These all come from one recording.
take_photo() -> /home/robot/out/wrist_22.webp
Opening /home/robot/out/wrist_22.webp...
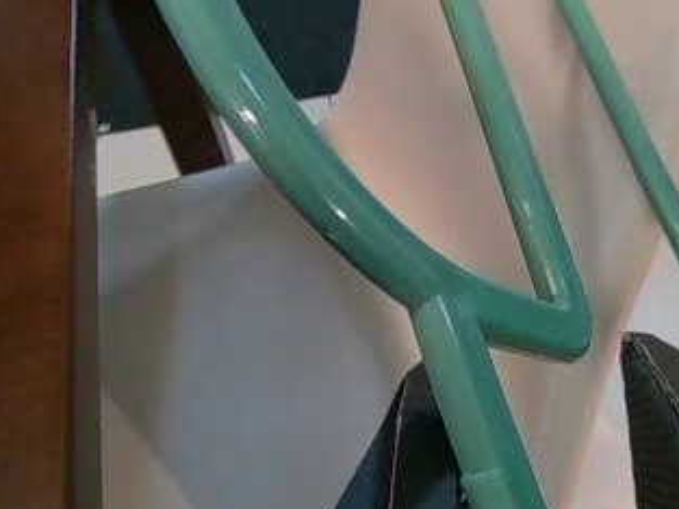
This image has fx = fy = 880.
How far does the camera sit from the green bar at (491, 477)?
About 3.2 inches.
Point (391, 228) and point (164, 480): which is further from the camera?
Point (164, 480).
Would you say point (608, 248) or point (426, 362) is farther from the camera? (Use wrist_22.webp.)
Point (608, 248).
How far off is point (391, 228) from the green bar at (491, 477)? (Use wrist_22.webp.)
About 1.0 inches.
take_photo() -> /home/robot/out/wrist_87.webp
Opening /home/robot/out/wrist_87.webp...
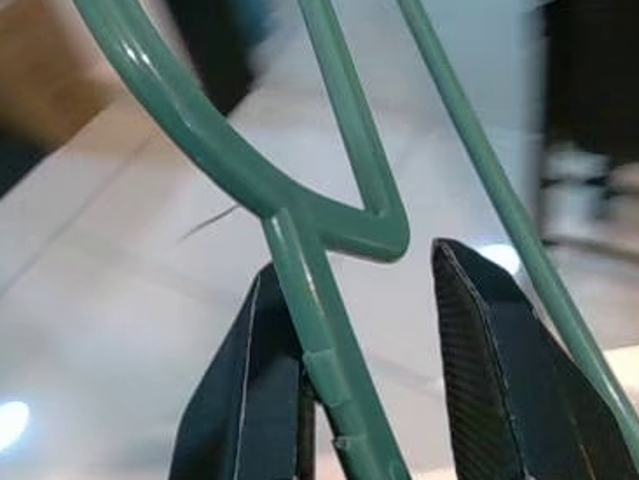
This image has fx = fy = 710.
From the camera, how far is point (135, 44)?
About 3.0 inches.
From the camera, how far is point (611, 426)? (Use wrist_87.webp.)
About 2.9 inches.
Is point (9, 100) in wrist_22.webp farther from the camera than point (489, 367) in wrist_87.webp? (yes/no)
Yes.
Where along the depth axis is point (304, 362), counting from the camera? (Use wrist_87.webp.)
About 3.2 inches.
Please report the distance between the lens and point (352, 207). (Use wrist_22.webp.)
About 3.3 inches.
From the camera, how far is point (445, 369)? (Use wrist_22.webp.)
About 3.4 inches.
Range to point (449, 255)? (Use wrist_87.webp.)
About 4.0 inches.
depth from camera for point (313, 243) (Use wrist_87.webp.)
About 3.5 inches.
